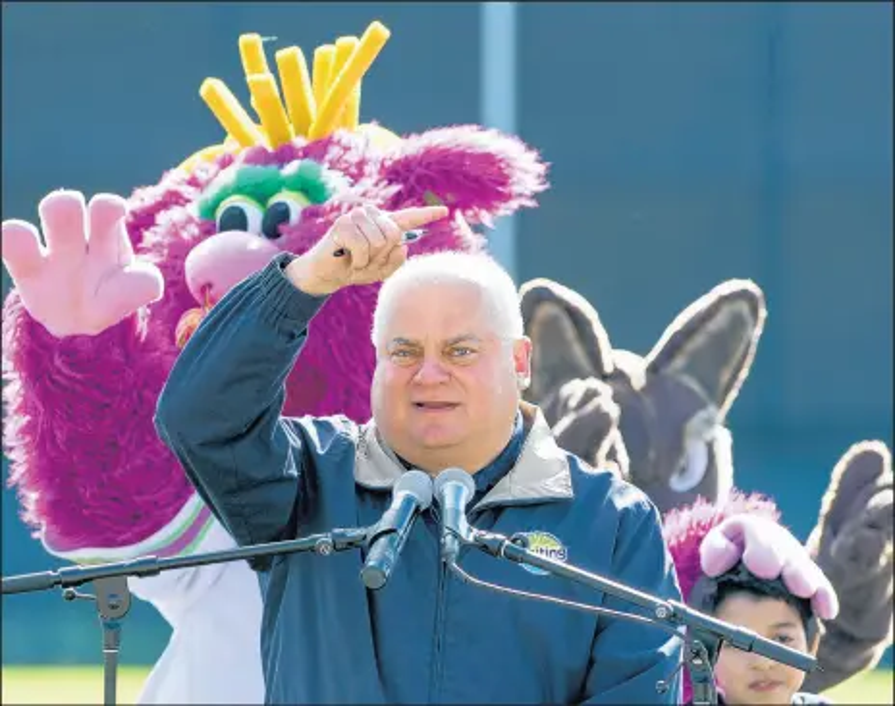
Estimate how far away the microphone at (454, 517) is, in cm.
798.7
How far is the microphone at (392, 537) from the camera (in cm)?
791.4
